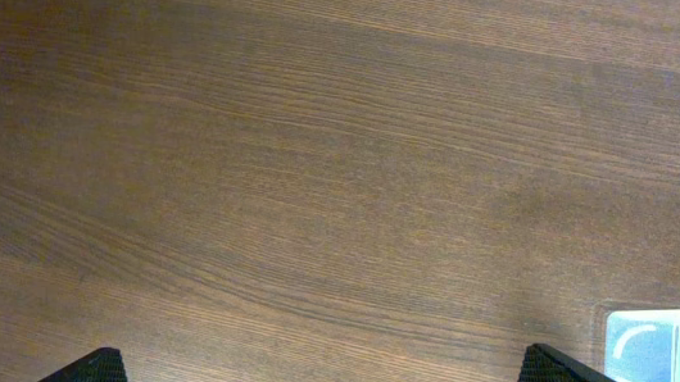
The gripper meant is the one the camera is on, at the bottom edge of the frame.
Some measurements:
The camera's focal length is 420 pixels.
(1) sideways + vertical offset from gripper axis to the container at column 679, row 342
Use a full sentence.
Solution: The in-plane displacement from the gripper axis to the container at column 679, row 342 amounts to 20.1 centimeters right and 9.3 centimeters down.
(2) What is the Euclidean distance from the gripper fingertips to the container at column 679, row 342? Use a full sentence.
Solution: The Euclidean distance from the gripper fingertips to the container is 24.7 centimeters.
